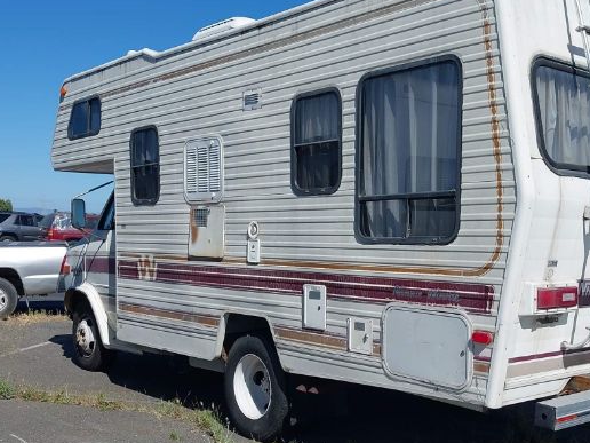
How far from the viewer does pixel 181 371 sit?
8.67 metres

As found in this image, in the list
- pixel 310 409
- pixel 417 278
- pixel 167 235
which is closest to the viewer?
pixel 417 278

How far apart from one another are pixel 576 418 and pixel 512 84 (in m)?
1.90

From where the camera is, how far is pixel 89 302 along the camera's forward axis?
350 inches

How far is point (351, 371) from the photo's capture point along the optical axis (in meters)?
5.45

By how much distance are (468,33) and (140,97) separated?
391 cm

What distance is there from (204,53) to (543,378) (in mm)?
3908

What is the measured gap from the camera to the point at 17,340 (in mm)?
11358

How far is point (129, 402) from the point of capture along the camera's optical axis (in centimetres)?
782

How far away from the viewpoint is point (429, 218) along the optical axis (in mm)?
5003

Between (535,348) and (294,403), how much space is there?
2.16m

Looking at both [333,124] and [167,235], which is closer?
[333,124]

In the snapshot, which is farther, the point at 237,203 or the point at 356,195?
the point at 237,203

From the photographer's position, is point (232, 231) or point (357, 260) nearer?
point (357, 260)

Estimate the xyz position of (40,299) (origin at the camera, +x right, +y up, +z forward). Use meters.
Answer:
(-4.92, -1.52, 16.70)

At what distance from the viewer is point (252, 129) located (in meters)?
6.47

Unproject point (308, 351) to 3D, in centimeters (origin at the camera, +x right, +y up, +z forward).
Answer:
(9, -91, 583)

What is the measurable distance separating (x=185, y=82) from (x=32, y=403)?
124 inches

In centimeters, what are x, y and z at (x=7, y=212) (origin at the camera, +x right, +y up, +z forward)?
(-987, 30, 2981)

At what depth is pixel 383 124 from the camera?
5353 mm

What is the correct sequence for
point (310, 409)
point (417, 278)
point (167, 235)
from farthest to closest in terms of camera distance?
point (167, 235), point (310, 409), point (417, 278)

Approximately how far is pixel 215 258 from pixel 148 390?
7.77 feet

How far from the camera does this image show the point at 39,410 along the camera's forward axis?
290 inches
